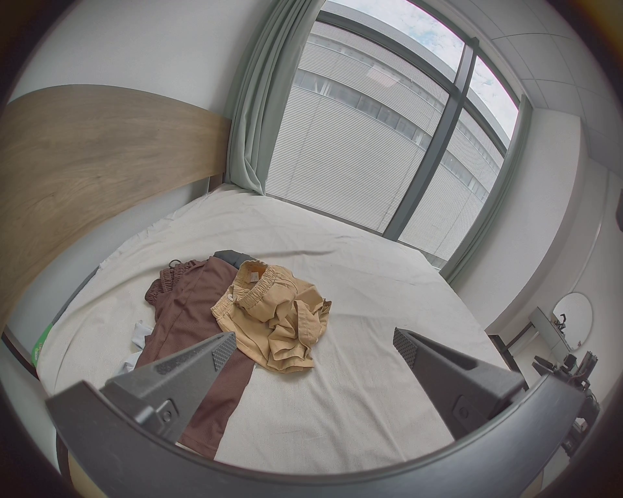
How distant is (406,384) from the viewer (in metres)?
0.363

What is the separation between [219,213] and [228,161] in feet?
1.820

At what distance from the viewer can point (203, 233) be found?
1.928 feet

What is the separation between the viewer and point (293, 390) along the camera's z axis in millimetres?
292

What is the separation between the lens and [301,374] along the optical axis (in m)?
0.329

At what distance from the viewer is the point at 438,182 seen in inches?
51.39

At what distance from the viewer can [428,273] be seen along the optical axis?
3.879 ft

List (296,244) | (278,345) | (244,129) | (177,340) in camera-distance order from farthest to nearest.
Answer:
1. (244,129)
2. (296,244)
3. (278,345)
4. (177,340)

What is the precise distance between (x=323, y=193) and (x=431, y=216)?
1.140 metres

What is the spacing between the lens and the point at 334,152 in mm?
1222

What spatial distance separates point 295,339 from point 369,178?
4.614 feet

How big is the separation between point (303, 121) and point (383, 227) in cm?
121.3

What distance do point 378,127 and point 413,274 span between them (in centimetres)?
118.5

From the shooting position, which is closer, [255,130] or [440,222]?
[255,130]

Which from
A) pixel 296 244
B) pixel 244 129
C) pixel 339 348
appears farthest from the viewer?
pixel 244 129

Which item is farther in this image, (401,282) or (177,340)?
(401,282)

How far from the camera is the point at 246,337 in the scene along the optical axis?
1.042 feet

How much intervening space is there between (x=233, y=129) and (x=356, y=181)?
1033 mm

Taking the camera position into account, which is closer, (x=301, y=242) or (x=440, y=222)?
(x=301, y=242)

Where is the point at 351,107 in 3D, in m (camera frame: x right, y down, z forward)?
(0.316, -1.104, 1.044)

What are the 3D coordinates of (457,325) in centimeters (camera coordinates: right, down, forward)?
(79.6, 41.4, 68.3)

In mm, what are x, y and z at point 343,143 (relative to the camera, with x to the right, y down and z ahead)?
(259, -844, 1191)

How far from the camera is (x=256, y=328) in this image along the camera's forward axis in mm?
354
